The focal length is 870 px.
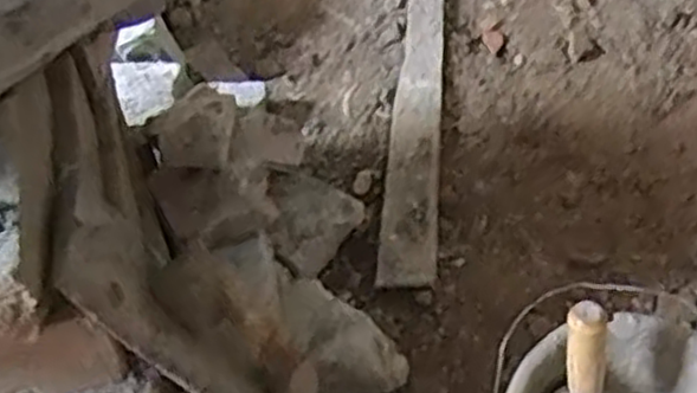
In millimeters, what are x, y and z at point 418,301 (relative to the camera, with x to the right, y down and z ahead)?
(90, 135, 1109)

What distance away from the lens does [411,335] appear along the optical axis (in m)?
1.086

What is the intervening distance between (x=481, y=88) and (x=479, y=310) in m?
0.428

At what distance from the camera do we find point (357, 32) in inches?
60.22

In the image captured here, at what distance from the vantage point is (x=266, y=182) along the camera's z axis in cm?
117.4

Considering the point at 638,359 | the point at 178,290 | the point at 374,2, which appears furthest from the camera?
the point at 374,2

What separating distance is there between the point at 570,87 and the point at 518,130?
138 millimetres

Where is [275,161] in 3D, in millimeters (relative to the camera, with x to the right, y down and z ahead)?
(-97, -46, 1166)

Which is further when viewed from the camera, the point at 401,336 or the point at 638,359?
the point at 401,336

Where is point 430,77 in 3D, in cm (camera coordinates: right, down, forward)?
(13.4, -19.3, 141.2)

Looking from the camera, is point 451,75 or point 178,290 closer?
point 178,290

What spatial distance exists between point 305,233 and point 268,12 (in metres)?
0.619

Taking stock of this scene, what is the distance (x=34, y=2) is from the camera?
2.151 feet

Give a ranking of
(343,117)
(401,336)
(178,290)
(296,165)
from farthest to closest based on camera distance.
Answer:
(343,117), (296,165), (401,336), (178,290)

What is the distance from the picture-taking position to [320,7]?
5.259 ft

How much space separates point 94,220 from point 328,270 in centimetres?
50.0

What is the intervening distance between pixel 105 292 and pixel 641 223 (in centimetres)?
79.3

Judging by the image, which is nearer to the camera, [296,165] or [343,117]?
[296,165]

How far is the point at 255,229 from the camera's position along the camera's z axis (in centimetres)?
98.2

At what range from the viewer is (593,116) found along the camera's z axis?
133.1cm

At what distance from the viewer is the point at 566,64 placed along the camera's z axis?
1.423 metres

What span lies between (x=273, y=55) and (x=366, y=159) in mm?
311

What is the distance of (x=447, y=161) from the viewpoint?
1.266 m
